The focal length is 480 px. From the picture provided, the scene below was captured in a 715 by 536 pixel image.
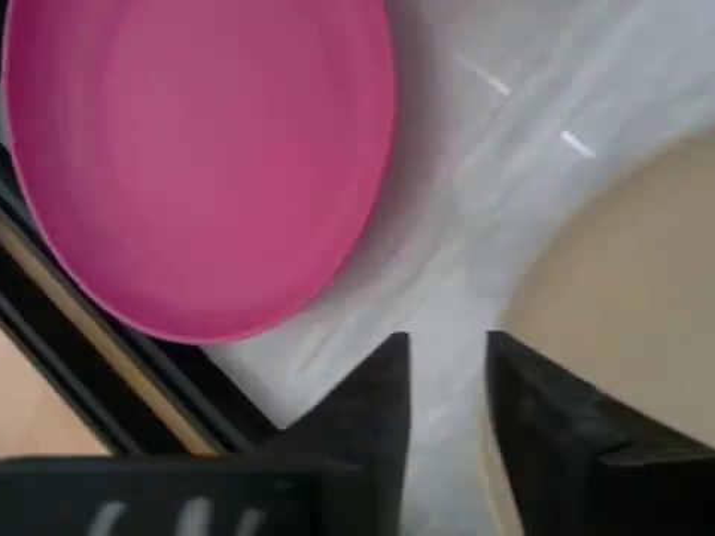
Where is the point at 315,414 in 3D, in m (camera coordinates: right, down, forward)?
(-0.006, 0.021, 0.068)

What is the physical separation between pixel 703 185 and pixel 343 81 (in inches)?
5.45

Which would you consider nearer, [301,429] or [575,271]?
[301,429]

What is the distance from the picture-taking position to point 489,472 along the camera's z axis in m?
0.197

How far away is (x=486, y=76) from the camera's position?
17.6cm

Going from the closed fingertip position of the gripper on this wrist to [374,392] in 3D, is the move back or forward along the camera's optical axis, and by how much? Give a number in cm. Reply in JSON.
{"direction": "back", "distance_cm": 3.4}

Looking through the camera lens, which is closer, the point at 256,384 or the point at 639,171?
the point at 639,171

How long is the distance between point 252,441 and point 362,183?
13.5 cm

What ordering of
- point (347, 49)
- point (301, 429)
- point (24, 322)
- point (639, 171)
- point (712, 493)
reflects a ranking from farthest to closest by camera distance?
point (24, 322) → point (347, 49) → point (639, 171) → point (301, 429) → point (712, 493)

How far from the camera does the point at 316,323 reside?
225 mm

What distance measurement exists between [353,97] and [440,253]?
72mm

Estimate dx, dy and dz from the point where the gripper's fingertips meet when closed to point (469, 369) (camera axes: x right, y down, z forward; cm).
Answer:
(2.5, 2.2, 8.7)

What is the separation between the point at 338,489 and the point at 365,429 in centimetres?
2.1

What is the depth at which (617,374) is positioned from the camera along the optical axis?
168mm

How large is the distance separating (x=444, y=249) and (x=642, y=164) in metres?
0.078

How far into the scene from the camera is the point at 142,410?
0.907 ft

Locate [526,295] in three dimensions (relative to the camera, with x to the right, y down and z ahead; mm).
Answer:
(65, 11, 180)

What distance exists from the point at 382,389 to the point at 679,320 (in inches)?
5.35

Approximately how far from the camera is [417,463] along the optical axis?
0.694 feet

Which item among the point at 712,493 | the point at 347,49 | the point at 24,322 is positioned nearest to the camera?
the point at 712,493

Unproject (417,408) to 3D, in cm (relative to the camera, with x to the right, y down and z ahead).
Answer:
(2.7, 6.1, 20.8)

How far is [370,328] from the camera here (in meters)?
0.213

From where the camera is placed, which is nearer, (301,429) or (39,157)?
(301,429)

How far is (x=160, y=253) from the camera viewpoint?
10.08 inches

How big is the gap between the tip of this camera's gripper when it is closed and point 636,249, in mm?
97

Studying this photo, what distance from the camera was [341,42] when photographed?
196 mm

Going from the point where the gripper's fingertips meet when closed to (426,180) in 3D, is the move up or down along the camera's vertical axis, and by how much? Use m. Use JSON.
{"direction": "up", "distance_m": 0.055}
